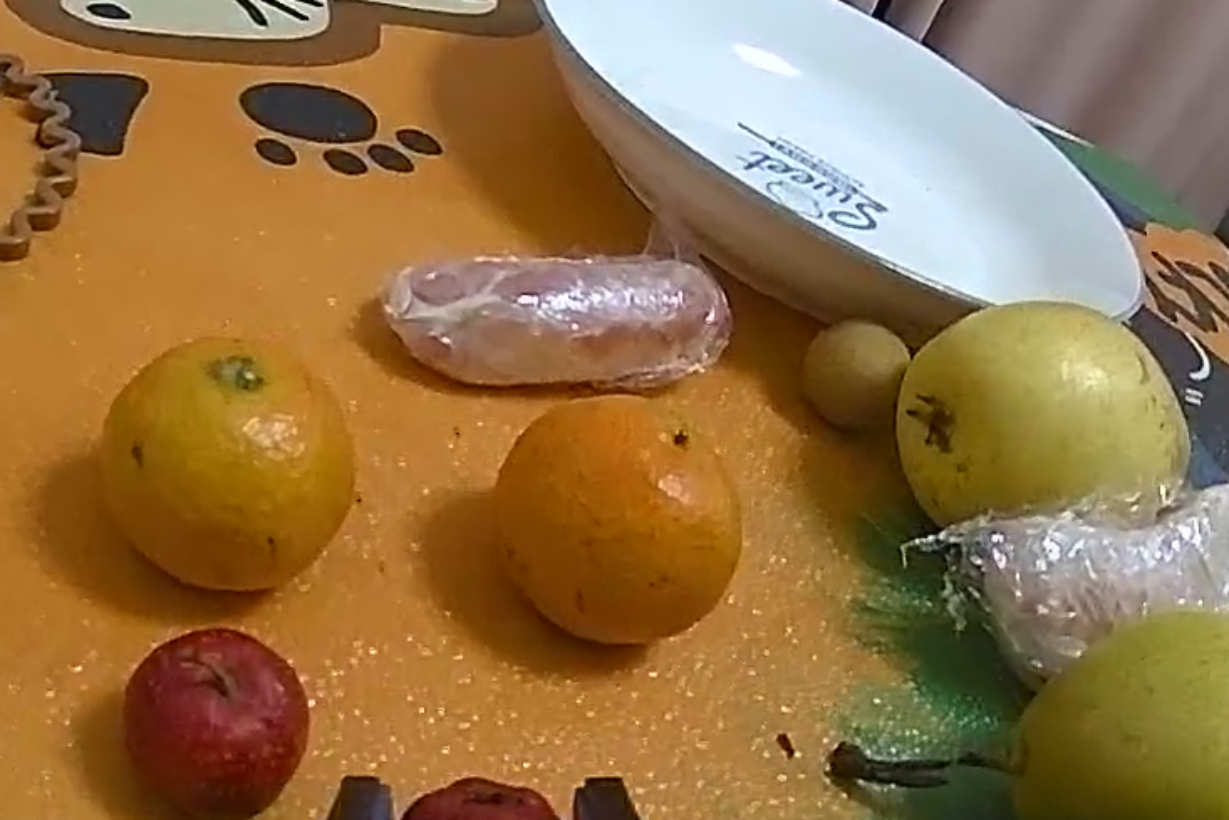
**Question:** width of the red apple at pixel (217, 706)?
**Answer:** 2.5cm

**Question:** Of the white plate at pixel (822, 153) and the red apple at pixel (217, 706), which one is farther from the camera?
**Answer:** The white plate

